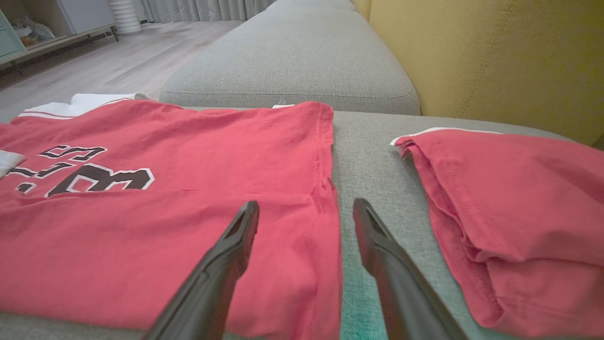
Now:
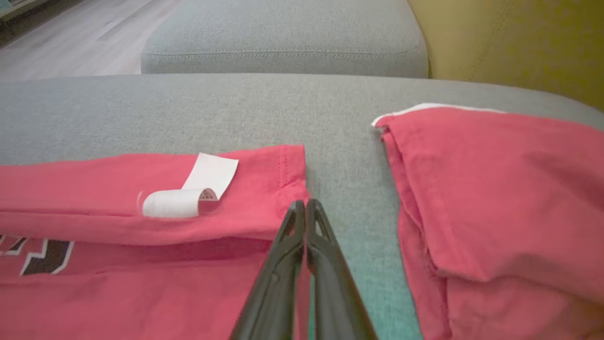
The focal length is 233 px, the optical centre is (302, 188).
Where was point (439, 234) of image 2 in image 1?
[474, 223]
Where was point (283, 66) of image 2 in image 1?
hidden
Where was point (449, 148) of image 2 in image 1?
[468, 155]
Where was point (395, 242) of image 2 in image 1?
[430, 238]
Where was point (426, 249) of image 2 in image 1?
[465, 237]
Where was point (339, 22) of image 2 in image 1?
[342, 72]
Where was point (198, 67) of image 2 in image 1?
[215, 105]
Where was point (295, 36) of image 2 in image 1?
[304, 82]
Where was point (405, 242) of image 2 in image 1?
[440, 237]
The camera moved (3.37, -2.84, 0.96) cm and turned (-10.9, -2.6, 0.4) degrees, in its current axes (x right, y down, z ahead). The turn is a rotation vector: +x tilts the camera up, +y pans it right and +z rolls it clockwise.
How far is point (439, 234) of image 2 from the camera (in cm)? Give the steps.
Same point in image 1: (474, 223)
Lens distortion: small
With the camera's turn undone = (474, 223) rotated by (10.9, 2.6, -0.4) degrees = (489, 178)
Shift in y = 178 − 234 = -56 px
Pixels from centre = 178 − 188 = -10 px
Depth = (focal length × move down − pixels from centre × move ahead) ÷ shift = (233 × (-2.84) − (-10) × 0.96) ÷ (-56) = (-661.72 − (-9.6)) ÷ (-56) = -652.12 ÷ (-56) = 11.6 cm
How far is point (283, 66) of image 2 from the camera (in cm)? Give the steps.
Same point in image 1: hidden, so can't triangulate
Estimated depth ≈ 39.0 cm
